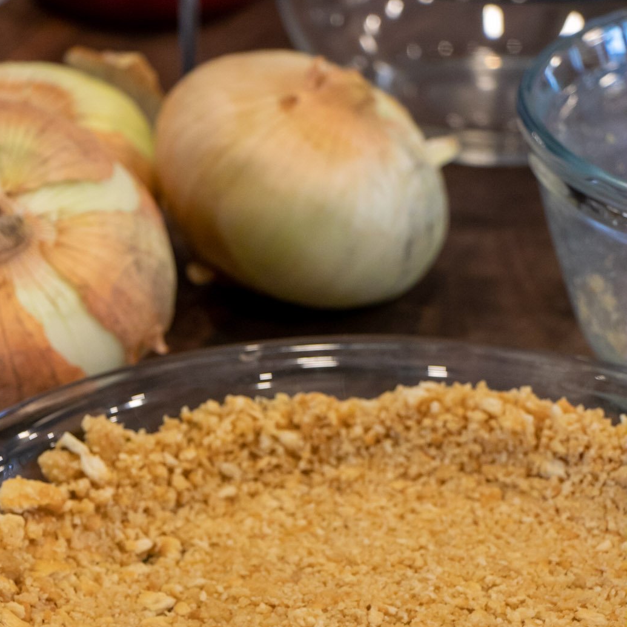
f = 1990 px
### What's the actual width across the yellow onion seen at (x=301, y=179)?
approx. 0.102 meters

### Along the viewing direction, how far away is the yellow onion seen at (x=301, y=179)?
approx. 0.641 meters

